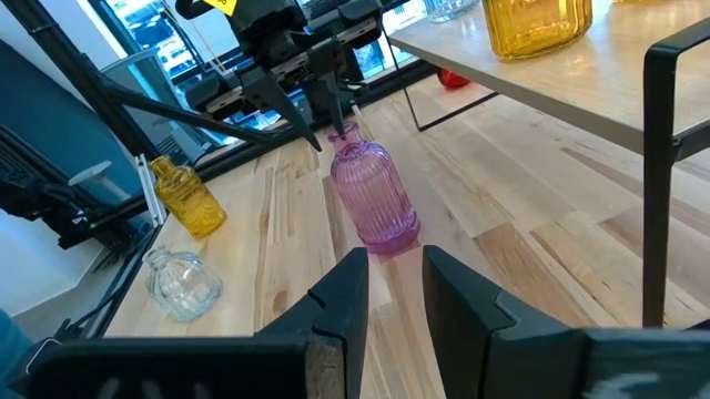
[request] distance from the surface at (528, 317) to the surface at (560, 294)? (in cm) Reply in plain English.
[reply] Measured in 3D, the distance from the surface at (528, 317) to the surface at (560, 294) is 22.6 cm.
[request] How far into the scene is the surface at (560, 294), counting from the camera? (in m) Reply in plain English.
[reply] Looking through the camera, the surface at (560, 294) is about 0.255 m away.
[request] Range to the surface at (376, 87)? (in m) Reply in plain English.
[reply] The distance from the camera to the surface at (376, 87) is 0.759 m.
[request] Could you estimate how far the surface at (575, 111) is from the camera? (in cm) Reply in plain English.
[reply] In camera coordinates, the surface at (575, 111) has a depth of 17.0 cm.
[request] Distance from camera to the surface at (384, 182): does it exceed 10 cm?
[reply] yes
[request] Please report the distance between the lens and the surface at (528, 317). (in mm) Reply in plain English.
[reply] From the viewpoint of this photo, the surface at (528, 317) is 64 mm away.
